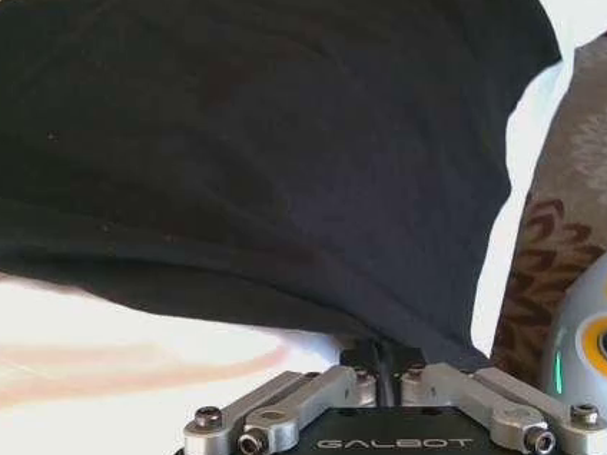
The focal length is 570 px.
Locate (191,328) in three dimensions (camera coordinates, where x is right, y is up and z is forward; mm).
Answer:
(-46, -42, 237)

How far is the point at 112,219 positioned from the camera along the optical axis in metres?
0.27

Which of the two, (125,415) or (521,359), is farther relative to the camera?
(521,359)

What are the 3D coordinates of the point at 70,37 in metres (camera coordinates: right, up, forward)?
(-0.145, 0.119, 0.364)

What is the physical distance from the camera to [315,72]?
35.1 cm

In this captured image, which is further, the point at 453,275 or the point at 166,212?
the point at 453,275

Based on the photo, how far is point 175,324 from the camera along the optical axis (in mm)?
237

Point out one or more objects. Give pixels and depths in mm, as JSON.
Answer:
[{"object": "clothes", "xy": [218, 109], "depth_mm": 319}]

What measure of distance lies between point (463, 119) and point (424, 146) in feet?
0.19

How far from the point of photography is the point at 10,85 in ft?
1.10

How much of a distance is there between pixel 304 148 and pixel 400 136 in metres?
0.08

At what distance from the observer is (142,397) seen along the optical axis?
0.22 metres

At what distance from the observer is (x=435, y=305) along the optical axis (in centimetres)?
33.5

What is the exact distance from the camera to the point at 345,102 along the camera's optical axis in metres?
0.35

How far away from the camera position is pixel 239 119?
31.6 cm

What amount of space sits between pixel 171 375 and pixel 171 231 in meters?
0.07

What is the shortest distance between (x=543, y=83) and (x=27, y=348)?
0.55 m

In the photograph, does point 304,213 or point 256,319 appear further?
point 304,213
